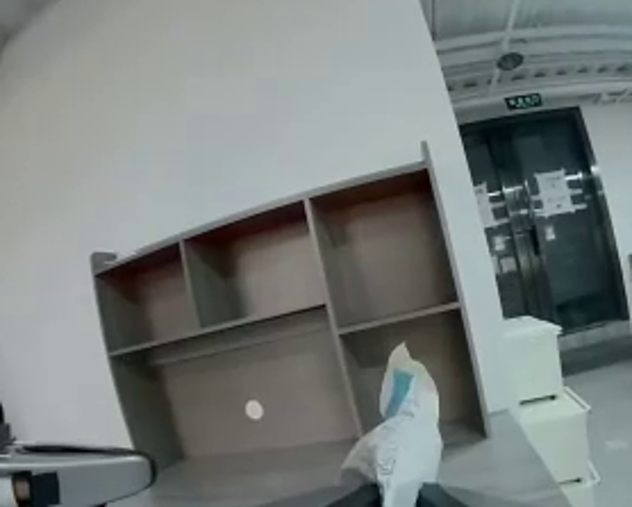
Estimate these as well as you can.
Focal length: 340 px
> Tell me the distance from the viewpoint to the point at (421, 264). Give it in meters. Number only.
0.74
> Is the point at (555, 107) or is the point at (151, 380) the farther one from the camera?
point at (555, 107)
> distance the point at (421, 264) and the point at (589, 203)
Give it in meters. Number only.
3.18
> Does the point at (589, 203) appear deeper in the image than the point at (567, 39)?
Yes.
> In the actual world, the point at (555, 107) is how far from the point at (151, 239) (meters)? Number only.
3.74
